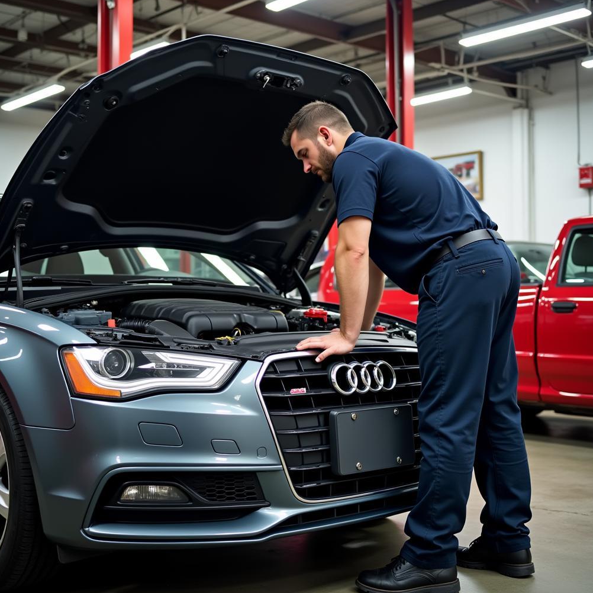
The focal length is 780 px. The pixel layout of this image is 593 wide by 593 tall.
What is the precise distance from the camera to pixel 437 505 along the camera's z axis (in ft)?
7.84

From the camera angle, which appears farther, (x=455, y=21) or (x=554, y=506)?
(x=455, y=21)

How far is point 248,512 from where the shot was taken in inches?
87.5

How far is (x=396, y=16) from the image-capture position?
991cm

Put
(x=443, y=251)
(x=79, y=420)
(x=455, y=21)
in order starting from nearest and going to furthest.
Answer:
(x=79, y=420) < (x=443, y=251) < (x=455, y=21)

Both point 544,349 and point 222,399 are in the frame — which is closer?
point 222,399

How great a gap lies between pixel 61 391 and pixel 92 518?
35 cm

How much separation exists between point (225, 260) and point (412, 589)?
7.01 ft

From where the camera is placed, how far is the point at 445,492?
239 cm

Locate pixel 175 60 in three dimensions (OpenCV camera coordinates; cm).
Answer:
(-41, -80, 266)

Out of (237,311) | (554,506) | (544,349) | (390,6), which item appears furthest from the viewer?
(390,6)

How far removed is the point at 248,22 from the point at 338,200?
37.0 ft

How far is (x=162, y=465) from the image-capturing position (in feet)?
6.93

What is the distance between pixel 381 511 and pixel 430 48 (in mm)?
12801

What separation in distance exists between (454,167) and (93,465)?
14.6 metres

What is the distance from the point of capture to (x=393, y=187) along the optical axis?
2.51 meters

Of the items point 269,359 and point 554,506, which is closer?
point 269,359

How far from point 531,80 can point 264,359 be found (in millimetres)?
14073

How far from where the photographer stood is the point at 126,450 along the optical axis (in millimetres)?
2089

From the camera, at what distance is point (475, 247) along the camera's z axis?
2.48m

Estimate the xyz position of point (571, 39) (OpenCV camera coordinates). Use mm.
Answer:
(4675, -4364, 13282)

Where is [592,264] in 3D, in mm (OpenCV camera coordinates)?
(1813, -194, 4789)

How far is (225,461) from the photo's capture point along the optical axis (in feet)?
7.08
